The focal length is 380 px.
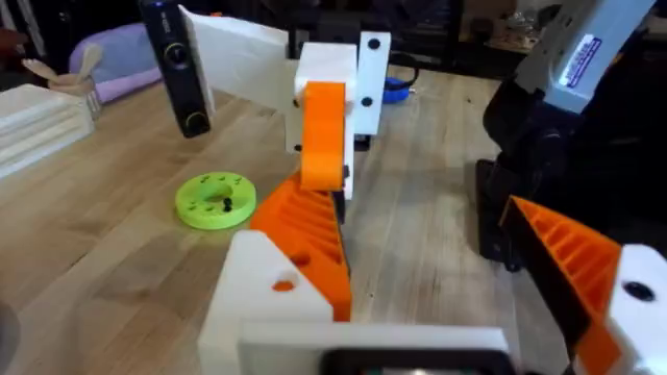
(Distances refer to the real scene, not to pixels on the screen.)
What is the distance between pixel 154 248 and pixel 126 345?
0.108m

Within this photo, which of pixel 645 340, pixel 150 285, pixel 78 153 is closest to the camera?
pixel 645 340

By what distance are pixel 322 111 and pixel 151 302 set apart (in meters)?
0.266

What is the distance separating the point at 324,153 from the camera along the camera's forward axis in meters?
0.148

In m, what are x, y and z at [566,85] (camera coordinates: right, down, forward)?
(0.207, -0.093, 0.334)

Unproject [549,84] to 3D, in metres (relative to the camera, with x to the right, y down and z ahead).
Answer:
(0.194, -0.095, 0.337)

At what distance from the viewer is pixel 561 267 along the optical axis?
12.6cm

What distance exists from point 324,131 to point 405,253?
276mm

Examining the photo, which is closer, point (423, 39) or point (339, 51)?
point (339, 51)

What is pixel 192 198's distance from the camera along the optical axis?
1.393 feet

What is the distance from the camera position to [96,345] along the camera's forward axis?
0.299 m

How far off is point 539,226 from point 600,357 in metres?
0.055

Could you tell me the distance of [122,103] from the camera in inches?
25.42

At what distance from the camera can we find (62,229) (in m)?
0.399

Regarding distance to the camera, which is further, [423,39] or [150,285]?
[423,39]

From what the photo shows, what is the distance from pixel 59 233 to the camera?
39.4cm

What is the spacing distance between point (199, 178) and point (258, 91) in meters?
0.198

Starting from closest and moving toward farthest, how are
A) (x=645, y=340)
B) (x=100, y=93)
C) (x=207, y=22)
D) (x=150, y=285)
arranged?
1. (x=645, y=340)
2. (x=207, y=22)
3. (x=150, y=285)
4. (x=100, y=93)

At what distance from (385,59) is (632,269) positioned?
0.173 m

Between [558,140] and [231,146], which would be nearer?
[558,140]

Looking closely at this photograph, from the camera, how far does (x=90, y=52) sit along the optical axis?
0.572m

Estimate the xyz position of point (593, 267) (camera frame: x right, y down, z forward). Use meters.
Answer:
(0.085, 0.025, 0.123)

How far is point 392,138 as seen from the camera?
60.9 cm
